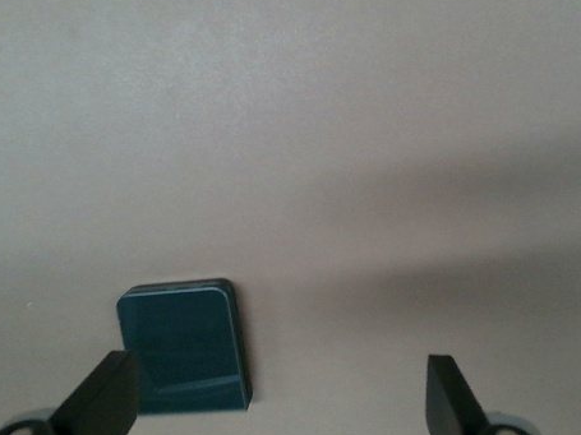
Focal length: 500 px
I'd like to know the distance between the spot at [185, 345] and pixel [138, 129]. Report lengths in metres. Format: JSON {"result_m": 0.136}
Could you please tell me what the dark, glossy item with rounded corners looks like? It is a smooth, roughly square, dark teal object that looks like a small case or box, though its exact identity is unclear.
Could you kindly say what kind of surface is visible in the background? A plain, light greyish-beige surface
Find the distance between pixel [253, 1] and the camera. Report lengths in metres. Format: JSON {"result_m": 0.276}
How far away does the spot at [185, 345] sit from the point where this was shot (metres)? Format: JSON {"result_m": 0.314}
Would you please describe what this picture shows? A dark teal, rounded-corner object rests on a plain pale surface, with two black gripper fingers visible at the bottom edge and soft shadows to the right.
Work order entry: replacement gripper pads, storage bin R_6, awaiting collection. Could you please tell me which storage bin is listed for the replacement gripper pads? Bin R_6
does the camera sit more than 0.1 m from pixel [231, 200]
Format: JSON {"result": true}
